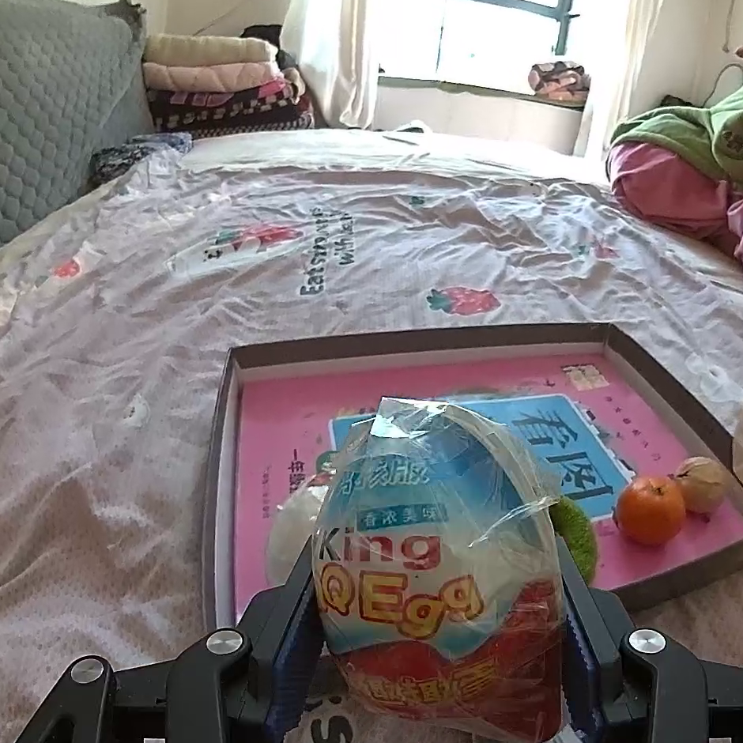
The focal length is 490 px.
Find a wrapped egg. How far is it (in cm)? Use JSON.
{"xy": [442, 575], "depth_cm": 7.9}
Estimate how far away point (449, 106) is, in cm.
243.2
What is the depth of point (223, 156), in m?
1.041
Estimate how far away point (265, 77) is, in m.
1.376
